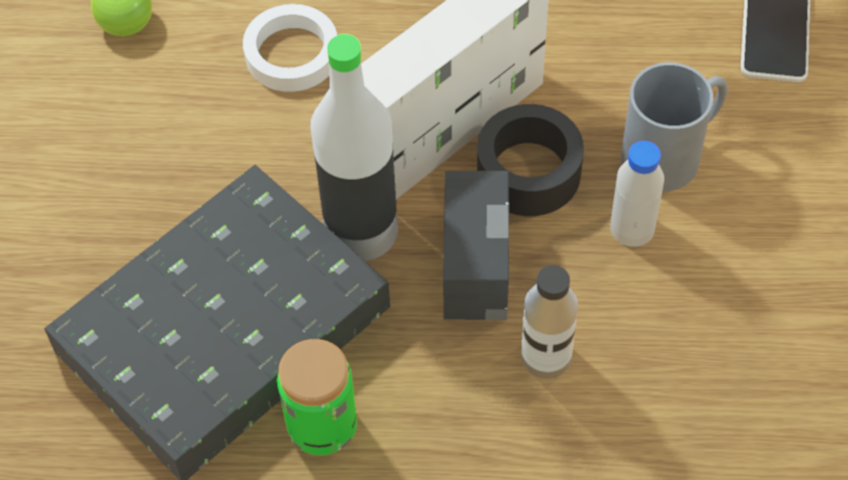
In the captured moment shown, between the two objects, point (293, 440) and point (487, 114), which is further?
point (487, 114)

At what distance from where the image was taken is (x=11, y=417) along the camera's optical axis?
1.604 m

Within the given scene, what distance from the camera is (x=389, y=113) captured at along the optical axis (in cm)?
159.8

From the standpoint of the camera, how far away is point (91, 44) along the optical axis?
184.7cm

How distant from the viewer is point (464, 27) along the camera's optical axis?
1637 mm

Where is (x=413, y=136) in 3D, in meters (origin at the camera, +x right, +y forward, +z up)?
(-0.011, 1.665, 0.104)

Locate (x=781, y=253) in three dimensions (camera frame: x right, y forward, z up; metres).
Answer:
(0.365, 1.685, -0.014)

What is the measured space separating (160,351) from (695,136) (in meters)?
0.570

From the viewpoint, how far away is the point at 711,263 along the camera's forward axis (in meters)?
1.681

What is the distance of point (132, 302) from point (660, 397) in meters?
0.522

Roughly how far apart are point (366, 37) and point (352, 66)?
394 mm

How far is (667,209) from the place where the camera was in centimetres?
171.6

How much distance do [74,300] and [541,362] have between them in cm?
47.7

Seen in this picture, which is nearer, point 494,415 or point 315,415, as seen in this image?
point 315,415

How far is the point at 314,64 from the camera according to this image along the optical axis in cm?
179.5

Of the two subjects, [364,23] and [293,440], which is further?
[364,23]

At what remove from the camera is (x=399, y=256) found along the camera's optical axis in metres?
1.692
